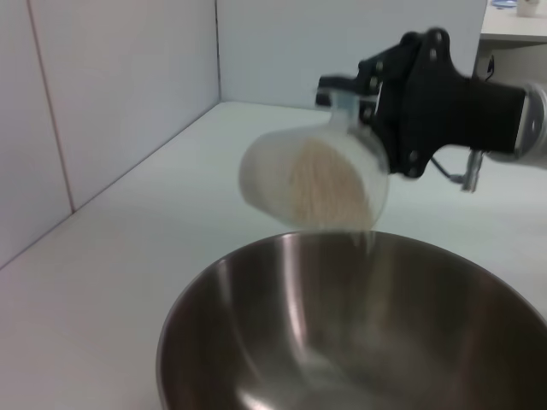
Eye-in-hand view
<question>What's the depth of the point at x=91, y=148 in this frame?</question>
<answer>About 581 millimeters</answer>
<question>Measure how far the point at x=298, y=38 and the point at x=287, y=76 are from each other.</question>
<answer>About 62 millimeters</answer>
<question>Looking at this photo, what's the depth of the point at x=444, y=131?</question>
<answer>About 350 millimeters</answer>
<question>Which object, the point at x=157, y=129 or the point at x=349, y=395, has more distance to the camera?</question>
<answer>The point at x=157, y=129</answer>
<question>300 millimeters: is the point at x=326, y=15 farther than that from the camera? Write 1 for yes and 0 for no.</question>
<answer>1</answer>
<question>Give an estimate of the distance between the point at x=91, y=148 and the point at x=157, y=129.</question>
<answer>About 143 millimeters</answer>
<question>How far back from the lens is the point at x=287, y=76?</question>
<answer>About 839 millimeters</answer>
<question>distance from camera to the point at x=298, y=38?</question>
<answer>About 805 millimeters</answer>
